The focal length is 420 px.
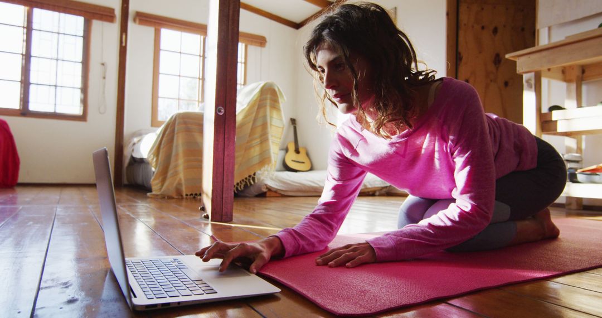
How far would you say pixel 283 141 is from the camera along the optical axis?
18.4 ft

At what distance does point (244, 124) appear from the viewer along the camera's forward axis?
2.73 m

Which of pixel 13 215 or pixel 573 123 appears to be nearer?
pixel 13 215

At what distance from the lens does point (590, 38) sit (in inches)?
80.7

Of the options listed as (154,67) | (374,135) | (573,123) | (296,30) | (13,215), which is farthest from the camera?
(296,30)

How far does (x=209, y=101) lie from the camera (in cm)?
184

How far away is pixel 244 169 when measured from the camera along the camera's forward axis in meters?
2.72

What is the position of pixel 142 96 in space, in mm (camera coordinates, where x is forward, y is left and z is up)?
(4660, 1756, 694)

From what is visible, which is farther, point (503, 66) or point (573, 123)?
point (503, 66)

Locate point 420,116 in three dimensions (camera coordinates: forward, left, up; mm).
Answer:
(949, -268, 95)

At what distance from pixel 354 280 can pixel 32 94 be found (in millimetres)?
4471

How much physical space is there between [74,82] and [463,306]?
462 cm

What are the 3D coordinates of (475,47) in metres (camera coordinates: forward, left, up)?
(3.23, -1.34, 0.85)

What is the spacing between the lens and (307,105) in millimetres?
5438

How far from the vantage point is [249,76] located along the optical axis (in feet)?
17.6

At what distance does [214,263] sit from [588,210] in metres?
2.49

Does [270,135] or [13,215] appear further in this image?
[270,135]

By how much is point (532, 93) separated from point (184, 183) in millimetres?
2165

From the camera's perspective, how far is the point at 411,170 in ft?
3.43

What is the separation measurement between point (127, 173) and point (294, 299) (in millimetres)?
4070

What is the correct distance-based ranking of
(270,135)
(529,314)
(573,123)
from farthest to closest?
(270,135)
(573,123)
(529,314)

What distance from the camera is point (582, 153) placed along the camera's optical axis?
2.60 m

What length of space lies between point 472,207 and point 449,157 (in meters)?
0.14
